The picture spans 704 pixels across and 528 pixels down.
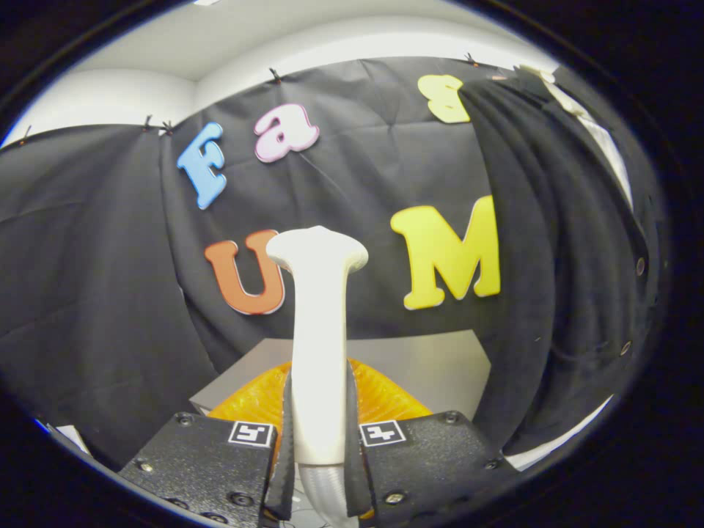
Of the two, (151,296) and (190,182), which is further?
(190,182)

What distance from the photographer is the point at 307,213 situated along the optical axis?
65.2cm

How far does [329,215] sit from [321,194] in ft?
0.237

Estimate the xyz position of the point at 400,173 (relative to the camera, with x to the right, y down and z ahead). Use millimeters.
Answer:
(138, -280, 590)

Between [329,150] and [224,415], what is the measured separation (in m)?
0.701

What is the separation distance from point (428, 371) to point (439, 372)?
2.2 cm

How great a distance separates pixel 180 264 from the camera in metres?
0.698

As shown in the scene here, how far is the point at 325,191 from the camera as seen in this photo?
2.079ft

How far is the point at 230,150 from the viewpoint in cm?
63.0

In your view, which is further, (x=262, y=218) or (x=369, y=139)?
(x=262, y=218)

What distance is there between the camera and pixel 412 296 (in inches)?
25.19

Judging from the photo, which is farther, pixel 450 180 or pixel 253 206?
pixel 253 206

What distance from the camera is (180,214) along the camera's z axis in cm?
67.9

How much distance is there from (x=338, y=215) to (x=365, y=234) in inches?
3.80

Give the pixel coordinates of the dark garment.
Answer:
(569, 279)

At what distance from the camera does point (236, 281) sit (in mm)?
723

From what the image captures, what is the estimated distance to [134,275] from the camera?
0.523 m

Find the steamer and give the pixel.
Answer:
[318, 345]

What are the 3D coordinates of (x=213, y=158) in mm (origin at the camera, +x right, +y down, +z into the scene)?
(-462, -429, 634)
